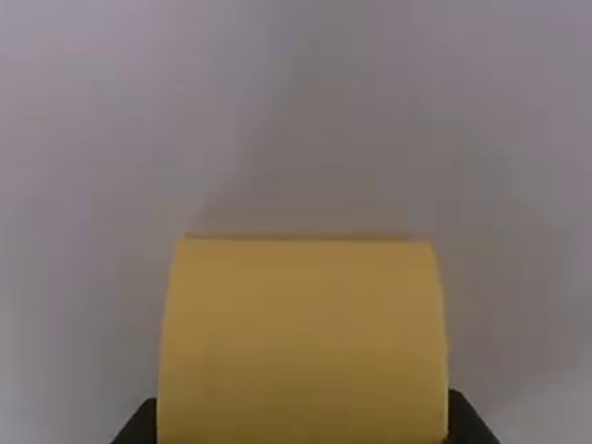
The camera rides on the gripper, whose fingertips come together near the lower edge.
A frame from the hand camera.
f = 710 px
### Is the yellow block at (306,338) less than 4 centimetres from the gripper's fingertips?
yes

